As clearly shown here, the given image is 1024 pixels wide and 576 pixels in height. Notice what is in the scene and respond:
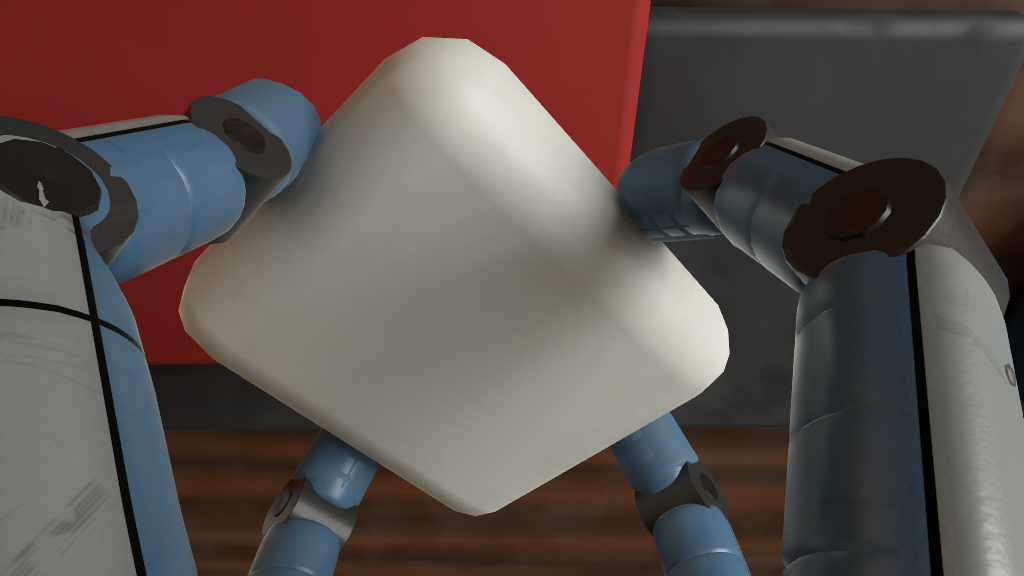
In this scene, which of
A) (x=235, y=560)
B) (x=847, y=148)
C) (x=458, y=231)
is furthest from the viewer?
(x=235, y=560)

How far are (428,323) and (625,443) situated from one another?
0.209ft

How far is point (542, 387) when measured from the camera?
0.415ft

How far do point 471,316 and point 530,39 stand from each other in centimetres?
13.3

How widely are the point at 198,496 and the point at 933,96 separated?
1.629ft

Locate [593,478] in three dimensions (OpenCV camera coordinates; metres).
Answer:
(0.058, 0.136, 0.424)

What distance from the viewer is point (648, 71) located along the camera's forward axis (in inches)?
9.61

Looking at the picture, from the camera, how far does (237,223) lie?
9.3 centimetres

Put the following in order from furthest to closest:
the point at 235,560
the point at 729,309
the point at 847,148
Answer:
the point at 235,560 → the point at 729,309 → the point at 847,148

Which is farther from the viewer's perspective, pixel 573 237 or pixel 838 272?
pixel 573 237

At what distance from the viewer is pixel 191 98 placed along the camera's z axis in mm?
219

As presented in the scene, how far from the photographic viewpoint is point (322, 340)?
0.390 ft

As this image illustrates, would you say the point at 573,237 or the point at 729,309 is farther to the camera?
the point at 729,309

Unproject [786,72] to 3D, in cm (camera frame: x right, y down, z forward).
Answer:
(11.3, -8.9, 24.5)

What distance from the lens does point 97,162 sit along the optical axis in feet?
0.21

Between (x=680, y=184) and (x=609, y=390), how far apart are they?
0.156 ft

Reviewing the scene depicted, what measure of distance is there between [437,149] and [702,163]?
1.73 inches

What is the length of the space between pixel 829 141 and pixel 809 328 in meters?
0.24

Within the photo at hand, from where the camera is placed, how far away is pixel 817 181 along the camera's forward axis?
0.248 feet

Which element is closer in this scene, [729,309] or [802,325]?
[802,325]

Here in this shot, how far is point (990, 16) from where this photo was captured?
23.9 centimetres

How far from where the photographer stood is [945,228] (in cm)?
6.0

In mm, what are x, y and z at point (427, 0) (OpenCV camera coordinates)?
(-29, -98, 202)
